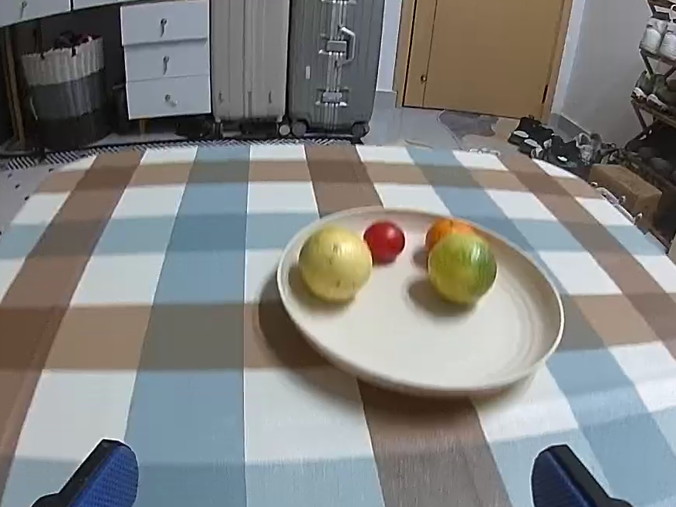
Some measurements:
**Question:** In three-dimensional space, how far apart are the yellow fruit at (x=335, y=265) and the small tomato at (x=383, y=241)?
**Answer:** 8.9 centimetres.

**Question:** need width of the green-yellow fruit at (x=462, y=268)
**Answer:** 6.1 centimetres.

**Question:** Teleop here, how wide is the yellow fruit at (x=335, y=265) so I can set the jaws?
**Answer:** 5.8 centimetres.

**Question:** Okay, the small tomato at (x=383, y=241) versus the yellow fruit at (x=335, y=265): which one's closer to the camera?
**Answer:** The yellow fruit.

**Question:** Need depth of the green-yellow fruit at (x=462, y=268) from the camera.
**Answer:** 36.6 centimetres.

